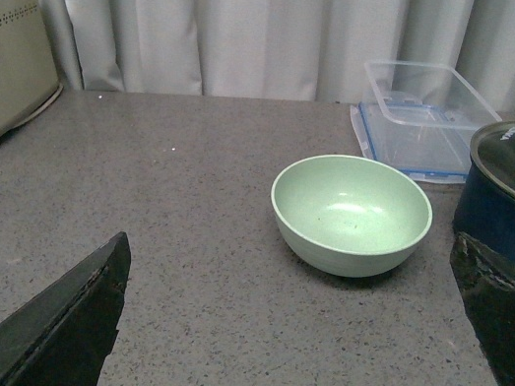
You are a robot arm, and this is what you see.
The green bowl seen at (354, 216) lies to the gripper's right.
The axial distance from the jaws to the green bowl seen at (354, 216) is 23.3 cm.
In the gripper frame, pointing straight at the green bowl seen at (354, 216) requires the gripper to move down.
